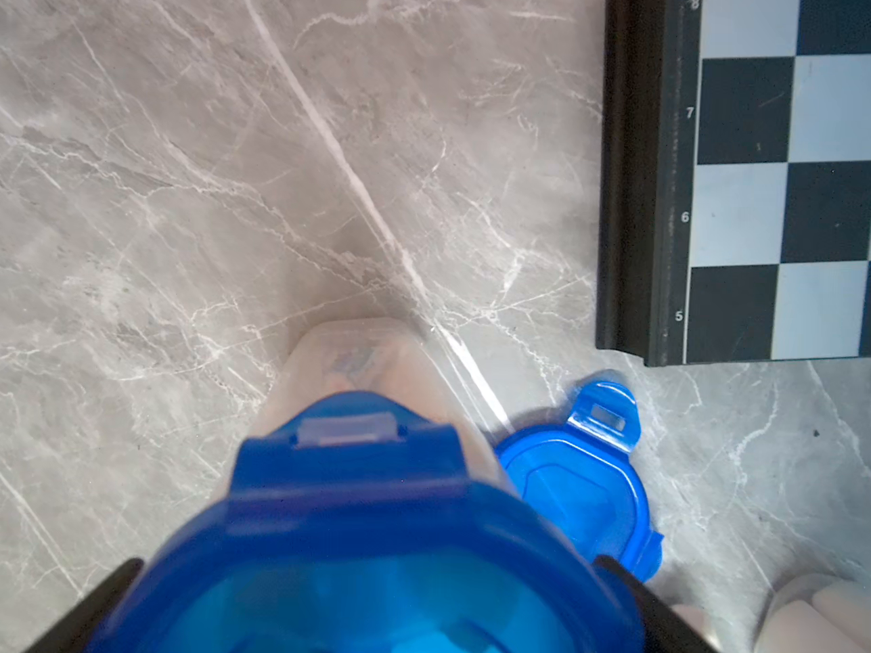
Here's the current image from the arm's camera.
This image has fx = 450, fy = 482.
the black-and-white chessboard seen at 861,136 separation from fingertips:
0.231 m
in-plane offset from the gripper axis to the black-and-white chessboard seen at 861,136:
0.185 m right, 0.070 m up
